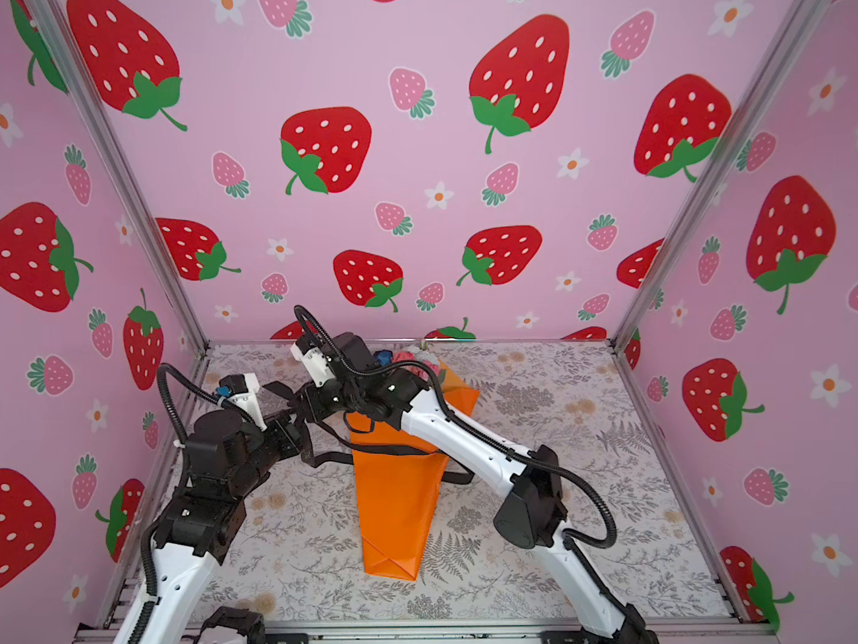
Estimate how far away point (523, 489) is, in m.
0.549
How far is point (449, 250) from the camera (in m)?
1.071
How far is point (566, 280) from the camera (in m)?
1.129
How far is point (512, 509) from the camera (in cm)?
56.2
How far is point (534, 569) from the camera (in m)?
0.853
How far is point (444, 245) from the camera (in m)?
1.060
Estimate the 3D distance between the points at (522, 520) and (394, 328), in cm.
73.5
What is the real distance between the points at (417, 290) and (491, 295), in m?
0.197
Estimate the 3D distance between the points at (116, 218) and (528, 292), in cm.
97.4
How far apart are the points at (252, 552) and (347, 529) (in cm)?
19.3
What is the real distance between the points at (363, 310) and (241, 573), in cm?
70.5
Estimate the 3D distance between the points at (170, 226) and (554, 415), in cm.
102.4
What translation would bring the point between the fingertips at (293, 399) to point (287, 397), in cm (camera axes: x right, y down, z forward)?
-1.3, -0.5, 0.0
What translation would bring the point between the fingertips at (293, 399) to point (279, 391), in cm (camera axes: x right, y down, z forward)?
-2.7, -1.5, 0.5
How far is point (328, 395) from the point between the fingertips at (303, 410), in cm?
4.7
